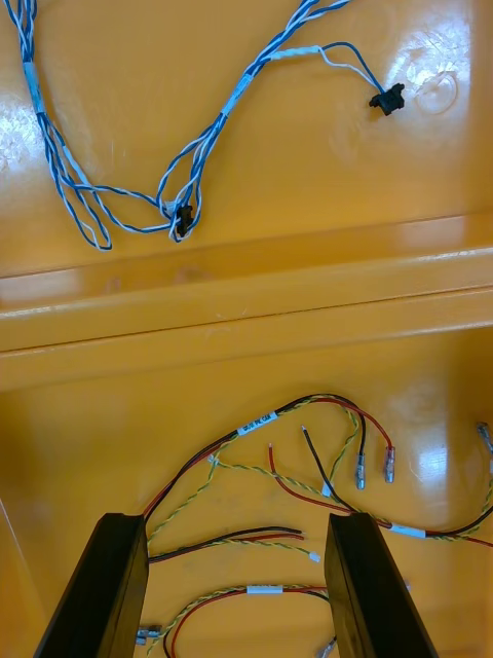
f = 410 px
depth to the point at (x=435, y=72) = 7.0 in
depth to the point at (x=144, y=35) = 6.7 in
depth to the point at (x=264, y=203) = 7.6 in
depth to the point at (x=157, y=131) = 7.2 in
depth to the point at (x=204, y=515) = 9.7 in
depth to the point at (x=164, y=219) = 7.6 in
